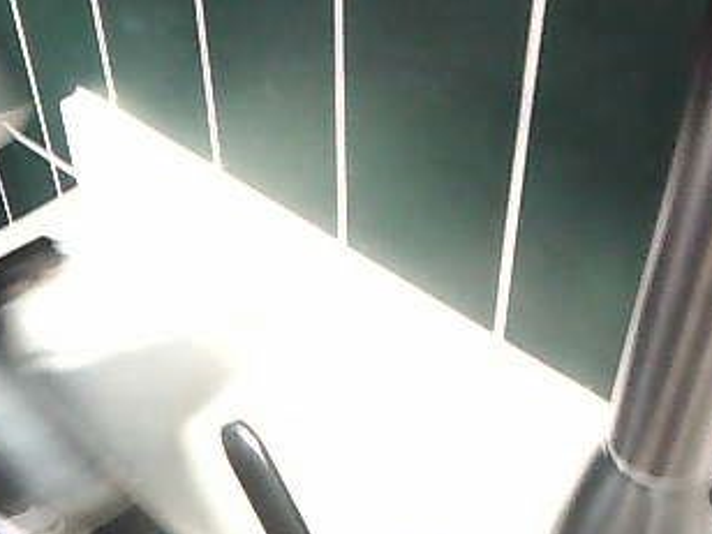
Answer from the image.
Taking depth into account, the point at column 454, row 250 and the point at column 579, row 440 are 7.8cm apart.
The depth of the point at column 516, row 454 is 39.2cm.
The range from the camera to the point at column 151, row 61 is 46.5cm.
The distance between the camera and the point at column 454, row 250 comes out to 38.2cm.
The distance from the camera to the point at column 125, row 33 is 47.0cm.
